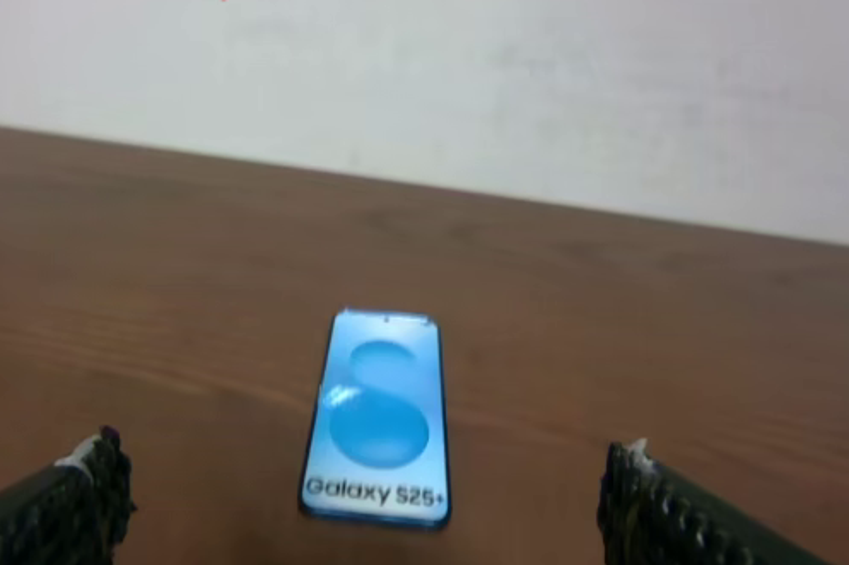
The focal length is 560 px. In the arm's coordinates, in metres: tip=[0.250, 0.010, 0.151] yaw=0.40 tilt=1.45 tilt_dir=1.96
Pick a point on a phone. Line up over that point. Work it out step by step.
Phone: pixel (374, 475)
Where the gripper would land: below the picture
Gap right in the picture ~ 0.018 m
Gap up in the picture ~ 0.120 m
Picture right, in the arm's axes = (cos(yaw), sin(yaw)) = (cos(0.40), sin(0.40)) = (0.921, 0.389)
Picture up, in the arm's axes = (-sin(yaw), cos(yaw)) = (-0.389, 0.921)
Move = gap right * picture right + gap up * picture up = 0.018 * (0.921, 0.389) + 0.120 * (-0.389, 0.921) = (-0.030, 0.118) m
Goal = tip + move = (0.250, 0.010) + (-0.030, 0.118) = (0.220, 0.128) m
Distance to move = sqrt((-0.030)**2 + 0.118**2) = 0.122 m
Lined up already (within 0.02 m)? 0.122 >= 0.02, so no
